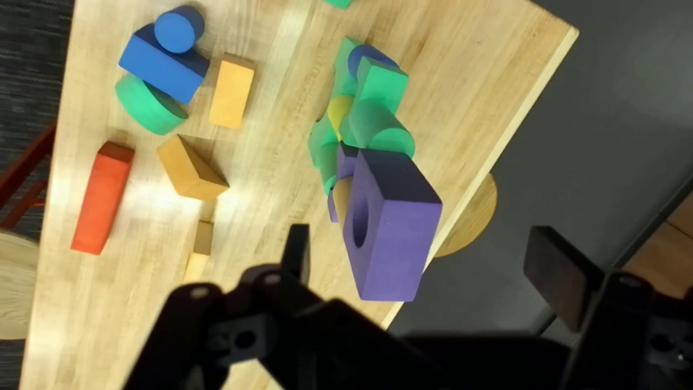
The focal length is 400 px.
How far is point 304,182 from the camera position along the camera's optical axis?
59.0 centimetres

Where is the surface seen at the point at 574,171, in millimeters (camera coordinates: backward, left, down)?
(-2061, -1181, -122)

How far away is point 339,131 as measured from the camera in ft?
1.272

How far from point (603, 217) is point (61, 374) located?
8.393 feet

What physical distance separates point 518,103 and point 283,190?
377 millimetres

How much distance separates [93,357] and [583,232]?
2454mm

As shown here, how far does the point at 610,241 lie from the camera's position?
2.442 meters

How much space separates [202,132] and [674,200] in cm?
279.0

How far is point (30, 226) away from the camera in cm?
159.2

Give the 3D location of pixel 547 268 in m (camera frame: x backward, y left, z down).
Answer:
(-0.144, -0.073, 0.027)

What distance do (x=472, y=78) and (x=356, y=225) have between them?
0.374m

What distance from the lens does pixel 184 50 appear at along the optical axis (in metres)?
0.400

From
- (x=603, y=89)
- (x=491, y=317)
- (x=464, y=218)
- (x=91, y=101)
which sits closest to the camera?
(x=91, y=101)

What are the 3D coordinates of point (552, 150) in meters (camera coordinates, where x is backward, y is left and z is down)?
(-1.953, -1.010, -0.217)

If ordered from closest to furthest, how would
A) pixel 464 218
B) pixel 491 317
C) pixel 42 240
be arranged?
pixel 42 240 → pixel 464 218 → pixel 491 317

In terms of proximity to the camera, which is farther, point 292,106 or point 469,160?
point 469,160

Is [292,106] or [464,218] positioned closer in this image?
[292,106]

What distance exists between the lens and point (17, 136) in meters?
1.434

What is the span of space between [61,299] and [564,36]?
83.6 cm

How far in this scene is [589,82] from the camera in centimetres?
179.8

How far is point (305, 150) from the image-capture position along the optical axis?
1.854ft

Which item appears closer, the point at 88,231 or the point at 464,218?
the point at 88,231

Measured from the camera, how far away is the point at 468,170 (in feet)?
2.124
